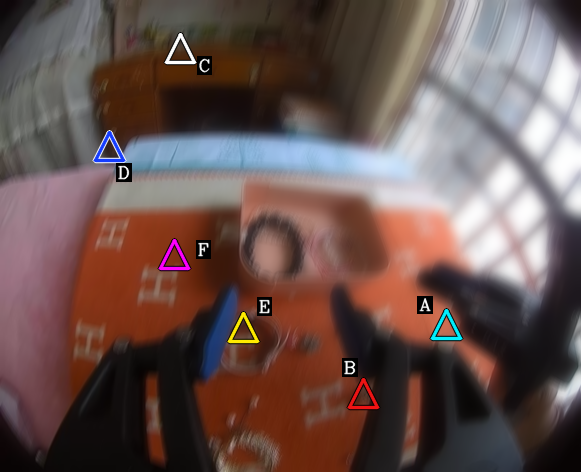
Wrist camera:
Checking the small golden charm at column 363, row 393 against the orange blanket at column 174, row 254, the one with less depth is the small golden charm.
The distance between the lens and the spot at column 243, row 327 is 215 mm.
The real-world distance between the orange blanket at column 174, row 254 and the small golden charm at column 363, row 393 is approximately 272 mm.
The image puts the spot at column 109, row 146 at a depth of 1012 mm.
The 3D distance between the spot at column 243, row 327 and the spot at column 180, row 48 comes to 1198 mm.
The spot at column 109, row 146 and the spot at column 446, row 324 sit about 1685 mm from each other.
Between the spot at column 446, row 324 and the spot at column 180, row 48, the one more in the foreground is the spot at column 446, row 324.
